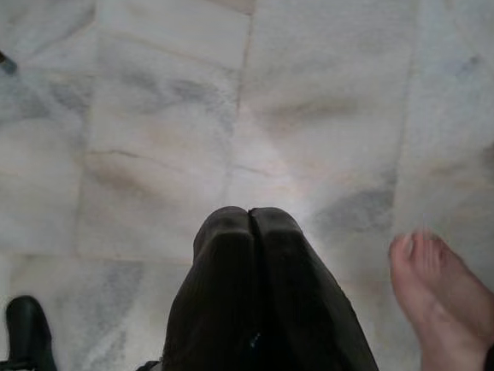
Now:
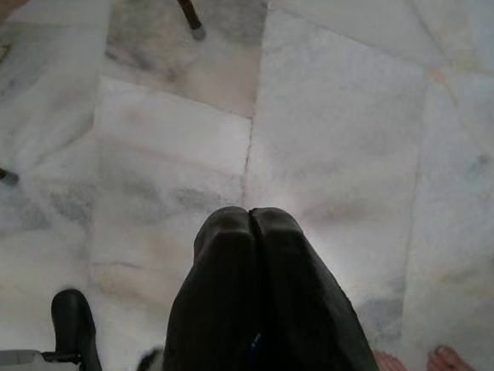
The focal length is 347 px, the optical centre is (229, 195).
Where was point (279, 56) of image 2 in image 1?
out of view
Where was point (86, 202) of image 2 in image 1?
[85, 91]
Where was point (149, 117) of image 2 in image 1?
[150, 11]
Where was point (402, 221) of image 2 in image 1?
[395, 117]
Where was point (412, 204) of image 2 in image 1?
[404, 101]
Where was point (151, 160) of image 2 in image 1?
[151, 52]
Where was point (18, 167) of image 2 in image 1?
[17, 57]
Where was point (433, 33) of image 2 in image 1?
out of view
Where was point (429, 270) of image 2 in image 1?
[420, 164]
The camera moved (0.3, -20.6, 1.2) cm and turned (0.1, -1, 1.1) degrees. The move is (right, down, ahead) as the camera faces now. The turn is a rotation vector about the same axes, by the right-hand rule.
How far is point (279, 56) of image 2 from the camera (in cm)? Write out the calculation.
Match in image 1: out of view, so can't triangulate
Depth ~ 66.9 cm
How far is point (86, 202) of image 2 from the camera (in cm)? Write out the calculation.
Match in image 1: (85, 91)
Lens distortion: small
With the camera's turn undone = (85, 91) rotated by (-0.1, 1, -1.1) degrees = (90, 95)
Disparity in y = 95 - 202 = -107 px
Pixels from centre = 95 - 195 = -100 px
Depth = (focal length * move down - pixels from centre * move ahead) / disparity = (347 * (-20.6) - (-100) * 1.2) / (-107) = (-7148.2 - (-120)) / (-107) = -7028.2 / (-107) = 65.7 cm
